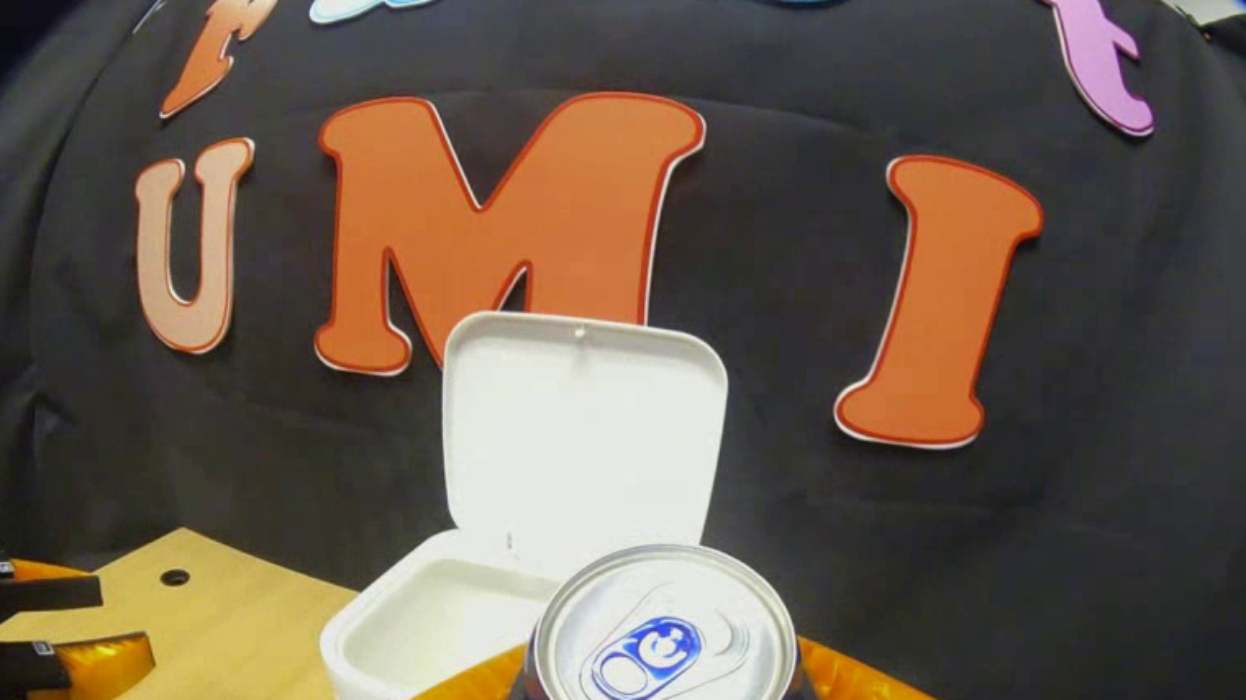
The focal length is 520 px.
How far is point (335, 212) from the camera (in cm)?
37.5
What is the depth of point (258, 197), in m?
0.366
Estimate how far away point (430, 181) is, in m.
0.360
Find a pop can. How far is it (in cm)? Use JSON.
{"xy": [659, 654], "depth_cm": 10.7}
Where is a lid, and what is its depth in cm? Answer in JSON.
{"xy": [579, 395], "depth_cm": 32.8}
